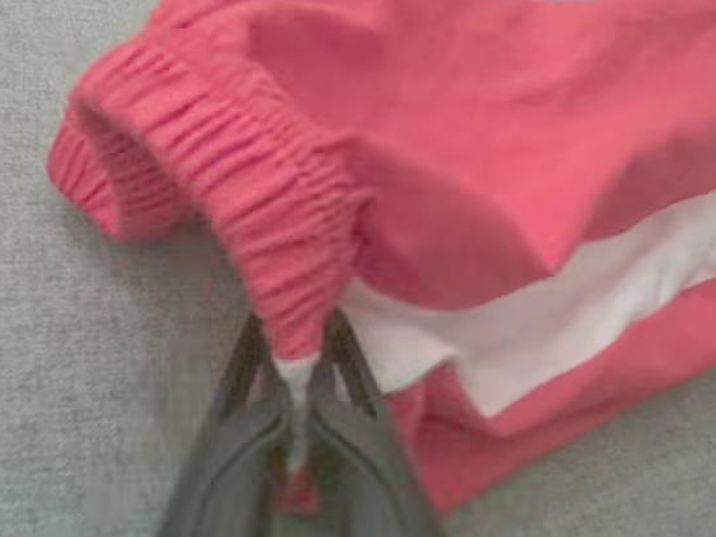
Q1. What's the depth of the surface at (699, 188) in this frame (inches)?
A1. That's 7.9 in.

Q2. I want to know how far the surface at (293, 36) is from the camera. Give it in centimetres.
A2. About 11.5 cm.

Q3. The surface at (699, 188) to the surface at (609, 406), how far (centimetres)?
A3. Roughly 8.6 cm in a straight line.

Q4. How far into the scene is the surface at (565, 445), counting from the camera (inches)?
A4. The camera is 5.8 in from the surface at (565, 445).

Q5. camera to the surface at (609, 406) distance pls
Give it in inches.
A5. The surface at (609, 406) sits about 6.1 in away.

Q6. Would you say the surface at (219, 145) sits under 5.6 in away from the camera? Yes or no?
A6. yes

